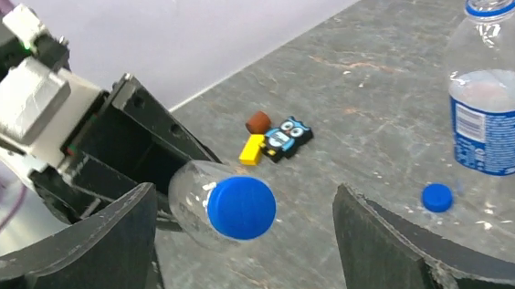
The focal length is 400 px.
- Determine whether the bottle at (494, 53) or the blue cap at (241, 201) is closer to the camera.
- the blue cap
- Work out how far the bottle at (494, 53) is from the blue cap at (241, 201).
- Estimated: 214 mm.
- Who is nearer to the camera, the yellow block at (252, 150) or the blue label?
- That would be the blue label.
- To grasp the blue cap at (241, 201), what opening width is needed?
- 31 mm
